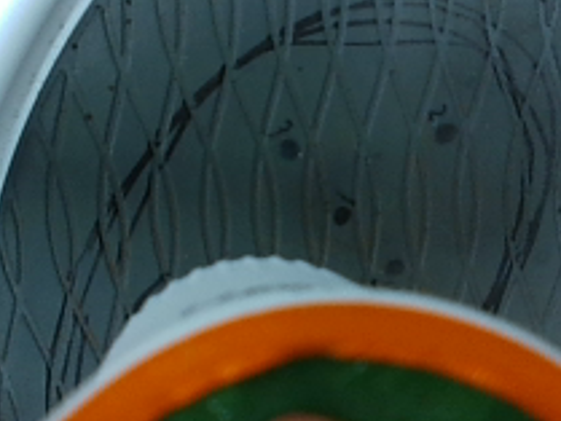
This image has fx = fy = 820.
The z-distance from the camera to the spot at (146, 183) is 0.156 metres.
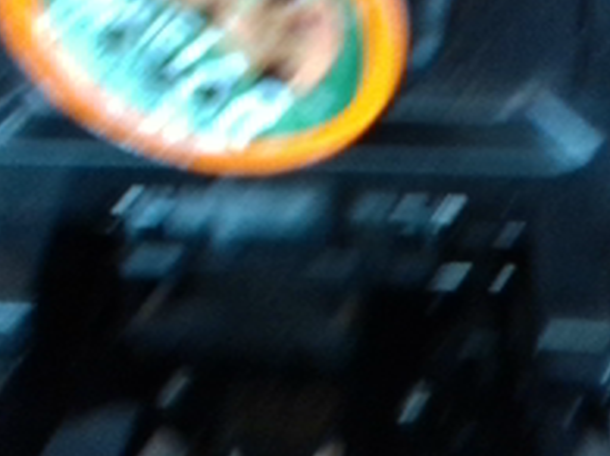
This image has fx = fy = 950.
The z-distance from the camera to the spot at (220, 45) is 0.119 metres.
